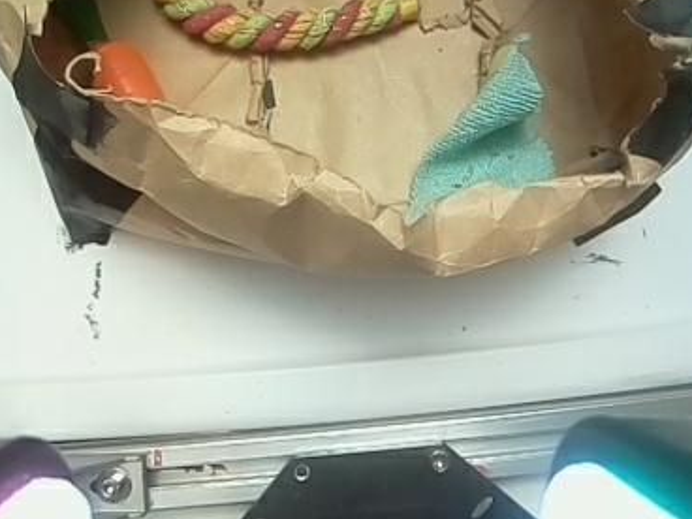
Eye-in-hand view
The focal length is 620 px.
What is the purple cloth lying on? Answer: The cloth is teal, not purple; it's on brown paper.
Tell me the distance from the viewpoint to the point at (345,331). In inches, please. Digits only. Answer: 11.4
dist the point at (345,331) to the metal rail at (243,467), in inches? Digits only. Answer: 3.0
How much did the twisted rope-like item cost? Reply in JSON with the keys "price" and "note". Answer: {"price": null, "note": "The photo can't show what it cost."}
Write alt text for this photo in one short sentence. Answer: A crumpled brown paper container holds a cloth, a twisted colourful rope-like item and a carrot-like object, with a metal rail in front.
